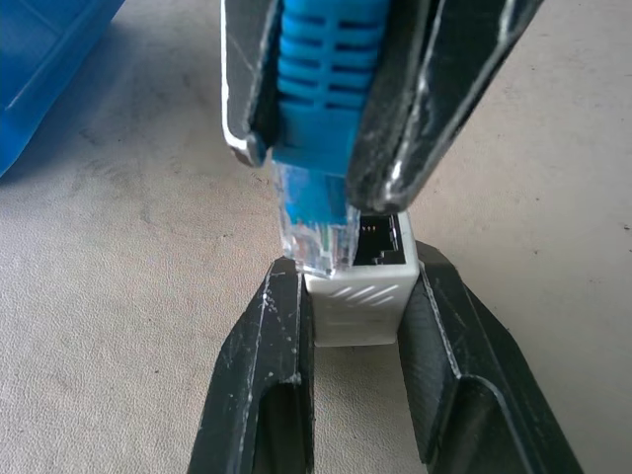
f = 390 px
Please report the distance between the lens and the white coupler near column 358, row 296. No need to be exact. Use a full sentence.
The white coupler near column 358, row 296 has a depth from the camera of 8 cm.

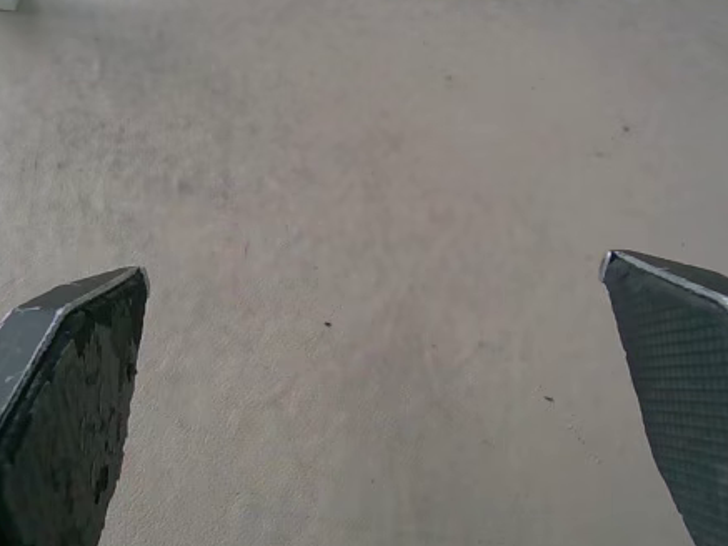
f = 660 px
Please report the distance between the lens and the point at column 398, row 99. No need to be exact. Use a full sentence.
The point at column 398, row 99 has a depth from the camera of 19 cm.

